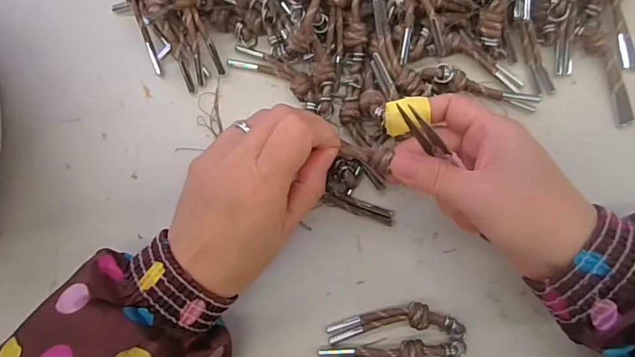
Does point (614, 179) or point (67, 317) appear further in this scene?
point (614, 179)

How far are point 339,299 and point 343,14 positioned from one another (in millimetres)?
196

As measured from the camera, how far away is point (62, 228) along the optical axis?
1.059ft

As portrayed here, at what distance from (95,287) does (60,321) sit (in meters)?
0.021

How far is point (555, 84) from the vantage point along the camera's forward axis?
0.978ft

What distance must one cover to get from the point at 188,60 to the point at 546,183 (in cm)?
25.2

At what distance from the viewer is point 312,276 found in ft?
0.966

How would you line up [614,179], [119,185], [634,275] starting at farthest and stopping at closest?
[119,185] > [614,179] > [634,275]

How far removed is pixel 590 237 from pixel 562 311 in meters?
0.045

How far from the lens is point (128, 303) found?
229mm

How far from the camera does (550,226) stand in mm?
204

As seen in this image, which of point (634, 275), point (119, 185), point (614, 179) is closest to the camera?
point (634, 275)

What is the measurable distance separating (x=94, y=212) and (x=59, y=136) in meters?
0.065

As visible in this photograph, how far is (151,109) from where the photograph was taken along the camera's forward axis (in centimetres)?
33.2

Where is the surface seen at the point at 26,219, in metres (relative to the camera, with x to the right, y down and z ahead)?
(-0.213, 0.030, 0.324)

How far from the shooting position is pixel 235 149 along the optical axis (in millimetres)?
228

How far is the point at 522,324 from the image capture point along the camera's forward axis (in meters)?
0.271

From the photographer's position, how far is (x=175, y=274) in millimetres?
229

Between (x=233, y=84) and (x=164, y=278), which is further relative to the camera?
(x=233, y=84)

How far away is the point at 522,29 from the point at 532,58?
0.021 metres

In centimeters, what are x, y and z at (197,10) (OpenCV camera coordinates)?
(-8.3, -11.7, 30.9)

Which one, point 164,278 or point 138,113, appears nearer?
point 164,278

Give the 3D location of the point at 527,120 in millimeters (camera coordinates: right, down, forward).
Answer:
(149, -41, 298)
